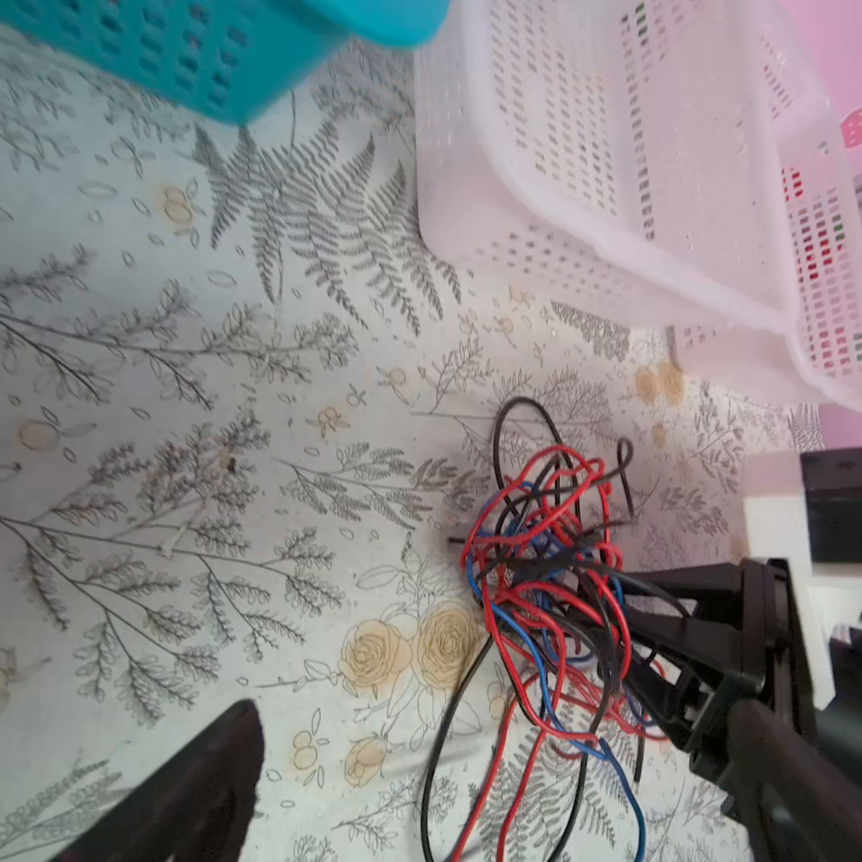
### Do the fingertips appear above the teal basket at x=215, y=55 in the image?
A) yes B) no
B)

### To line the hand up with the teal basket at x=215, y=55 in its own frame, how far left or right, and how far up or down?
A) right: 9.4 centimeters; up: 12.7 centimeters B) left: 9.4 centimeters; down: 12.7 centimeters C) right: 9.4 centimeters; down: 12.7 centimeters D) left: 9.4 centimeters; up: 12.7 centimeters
D)

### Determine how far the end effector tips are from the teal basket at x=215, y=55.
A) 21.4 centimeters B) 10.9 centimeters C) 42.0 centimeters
A)

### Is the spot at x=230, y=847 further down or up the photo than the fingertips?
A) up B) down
B)

